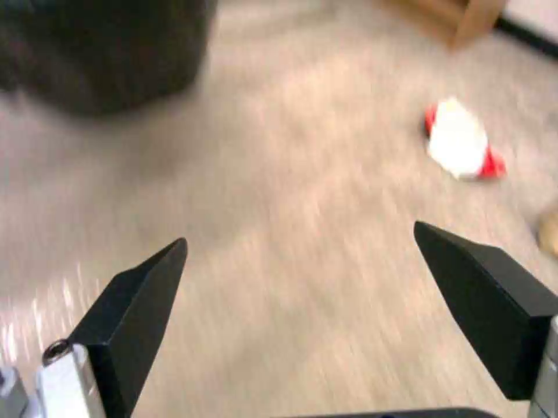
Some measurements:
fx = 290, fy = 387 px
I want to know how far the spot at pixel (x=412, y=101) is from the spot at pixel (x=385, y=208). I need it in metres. 0.314 m
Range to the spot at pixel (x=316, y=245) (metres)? 0.383 m
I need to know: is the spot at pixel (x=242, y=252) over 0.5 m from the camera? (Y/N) N
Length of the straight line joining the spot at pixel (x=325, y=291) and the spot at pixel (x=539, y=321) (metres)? 0.280 m
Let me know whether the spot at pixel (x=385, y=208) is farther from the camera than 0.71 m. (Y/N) N
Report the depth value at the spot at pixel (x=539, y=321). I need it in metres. 0.072 m
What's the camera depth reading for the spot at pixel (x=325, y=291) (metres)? 0.346 m
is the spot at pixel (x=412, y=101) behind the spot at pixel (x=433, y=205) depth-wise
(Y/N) Y
